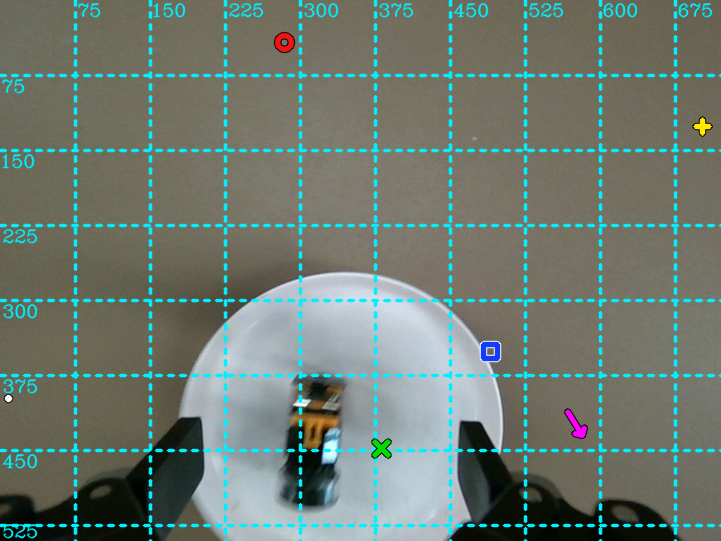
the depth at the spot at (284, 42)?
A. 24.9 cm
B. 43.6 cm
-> A.
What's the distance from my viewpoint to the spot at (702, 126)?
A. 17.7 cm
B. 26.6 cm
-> B.
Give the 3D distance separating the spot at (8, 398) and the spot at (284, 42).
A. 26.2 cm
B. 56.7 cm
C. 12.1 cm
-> A.
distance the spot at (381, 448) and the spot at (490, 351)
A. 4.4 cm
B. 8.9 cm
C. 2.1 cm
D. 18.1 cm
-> B.
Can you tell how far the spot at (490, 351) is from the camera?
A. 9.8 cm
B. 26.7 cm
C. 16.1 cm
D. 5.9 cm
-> B.
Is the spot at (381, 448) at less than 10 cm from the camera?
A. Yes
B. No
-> B.
